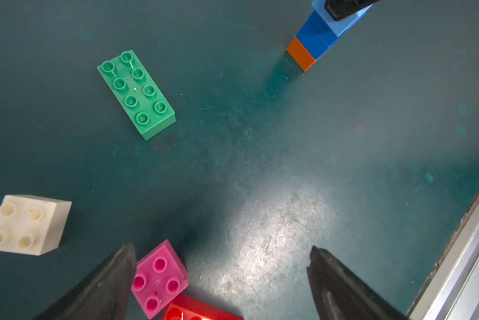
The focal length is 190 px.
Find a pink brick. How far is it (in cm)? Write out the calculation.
Position in the image: (160, 281)
Edges: (142, 258), (173, 298)
Apparent size = √((173 − 142)² + (298 − 258)²) = 51 px
Actual size ≈ 3.3 cm
Depth = focal length × actual size / apparent size = 190 × 3.3 / 51 = 12.3 cm
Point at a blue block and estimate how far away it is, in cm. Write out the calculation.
Position in the image: (311, 39)
Edges: (301, 28), (323, 53)
Apparent size = √((323 − 301)² + (53 − 28)²) = 33 px
Actual size ≈ 3.1 cm
Depth = focal length × actual size / apparent size = 190 × 3.1 / 33 = 17.8 cm
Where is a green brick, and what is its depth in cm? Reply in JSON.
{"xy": [135, 90], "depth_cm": 15.1}
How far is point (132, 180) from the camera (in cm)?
15.4
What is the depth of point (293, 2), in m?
0.218
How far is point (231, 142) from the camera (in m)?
0.174
